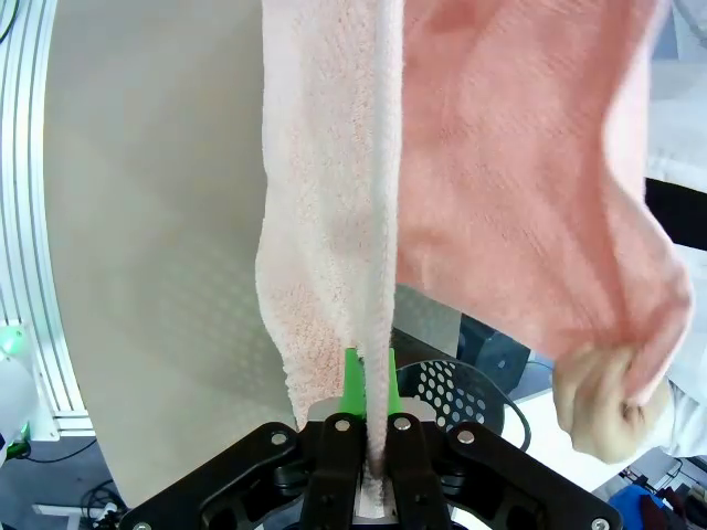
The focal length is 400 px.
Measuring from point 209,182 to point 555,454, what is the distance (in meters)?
1.05

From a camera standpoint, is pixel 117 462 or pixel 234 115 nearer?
pixel 234 115

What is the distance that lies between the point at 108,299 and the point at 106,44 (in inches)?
12.55

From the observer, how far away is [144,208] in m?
0.43

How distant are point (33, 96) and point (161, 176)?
32.0 centimetres

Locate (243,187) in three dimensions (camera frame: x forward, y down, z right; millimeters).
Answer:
(466, -104, -136)

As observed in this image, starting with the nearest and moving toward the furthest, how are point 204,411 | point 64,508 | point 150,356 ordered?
point 150,356, point 204,411, point 64,508

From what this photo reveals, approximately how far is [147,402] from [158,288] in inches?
6.73

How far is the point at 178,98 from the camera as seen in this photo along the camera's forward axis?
41.0cm

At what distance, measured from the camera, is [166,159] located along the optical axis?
0.42m

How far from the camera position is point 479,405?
1.416ft

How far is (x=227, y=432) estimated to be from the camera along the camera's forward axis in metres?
0.54

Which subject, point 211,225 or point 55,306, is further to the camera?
point 55,306

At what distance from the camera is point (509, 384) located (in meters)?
1.44

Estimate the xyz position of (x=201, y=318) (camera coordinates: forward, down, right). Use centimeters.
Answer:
(48.9, 6.0, -19.8)

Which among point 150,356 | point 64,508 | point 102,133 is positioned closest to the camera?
point 102,133

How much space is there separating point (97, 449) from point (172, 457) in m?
1.25

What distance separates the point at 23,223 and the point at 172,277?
317 millimetres

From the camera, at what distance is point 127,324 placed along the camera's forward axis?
17.89 inches

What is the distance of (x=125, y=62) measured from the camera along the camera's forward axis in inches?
14.64

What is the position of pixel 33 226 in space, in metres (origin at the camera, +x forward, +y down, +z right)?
(0.488, -0.072, -0.514)

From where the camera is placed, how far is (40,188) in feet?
1.57

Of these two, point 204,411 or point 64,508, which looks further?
point 64,508
